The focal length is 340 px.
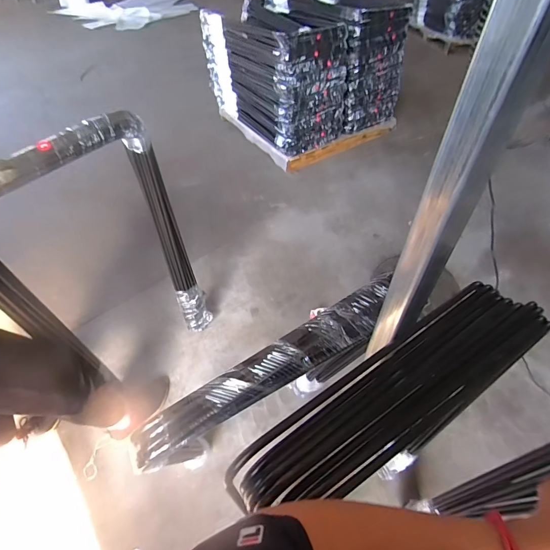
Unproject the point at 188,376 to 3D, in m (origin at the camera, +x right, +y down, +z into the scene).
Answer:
(-0.354, 0.414, 1.413)

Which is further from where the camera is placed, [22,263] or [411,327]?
[22,263]

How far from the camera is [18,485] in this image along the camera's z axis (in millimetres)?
1201

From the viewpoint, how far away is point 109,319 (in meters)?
1.557

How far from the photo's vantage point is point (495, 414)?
1.288 m

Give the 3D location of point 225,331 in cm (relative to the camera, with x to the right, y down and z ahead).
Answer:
(-22.3, 25.5, 155.8)

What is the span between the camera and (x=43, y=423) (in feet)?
4.118

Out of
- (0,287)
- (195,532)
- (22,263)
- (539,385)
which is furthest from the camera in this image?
(22,263)

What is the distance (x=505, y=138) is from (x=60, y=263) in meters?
1.860

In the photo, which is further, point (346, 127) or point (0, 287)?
point (346, 127)

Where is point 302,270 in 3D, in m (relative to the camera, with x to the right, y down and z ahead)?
(0.144, -0.024, 1.764)

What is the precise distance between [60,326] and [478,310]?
97.2 centimetres

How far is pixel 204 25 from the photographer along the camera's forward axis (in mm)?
2308

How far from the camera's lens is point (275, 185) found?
7.111ft

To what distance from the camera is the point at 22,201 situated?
5.198 ft

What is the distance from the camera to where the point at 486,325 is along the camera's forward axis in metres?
0.495

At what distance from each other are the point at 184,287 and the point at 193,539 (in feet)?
2.678

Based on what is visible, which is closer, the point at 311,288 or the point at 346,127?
the point at 311,288

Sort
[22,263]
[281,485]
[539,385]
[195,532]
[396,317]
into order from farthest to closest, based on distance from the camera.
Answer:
1. [22,263]
2. [539,385]
3. [195,532]
4. [396,317]
5. [281,485]

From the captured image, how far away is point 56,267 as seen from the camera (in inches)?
64.93

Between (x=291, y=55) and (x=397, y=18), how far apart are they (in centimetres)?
74.9

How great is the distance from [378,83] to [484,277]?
4.754ft

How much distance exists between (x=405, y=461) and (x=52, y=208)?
5.874ft
